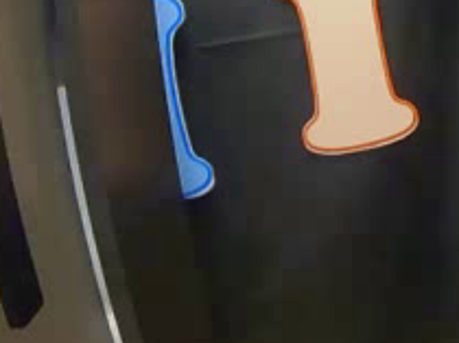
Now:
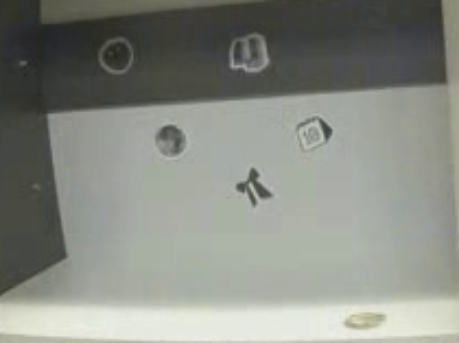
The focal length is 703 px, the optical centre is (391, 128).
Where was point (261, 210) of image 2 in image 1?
out of view
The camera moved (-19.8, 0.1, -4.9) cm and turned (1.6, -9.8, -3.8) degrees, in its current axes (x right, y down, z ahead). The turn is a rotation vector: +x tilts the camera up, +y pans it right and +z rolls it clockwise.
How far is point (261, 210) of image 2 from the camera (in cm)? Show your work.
Same point in image 1: out of view, so can't triangulate
Depth: about 76.1 cm
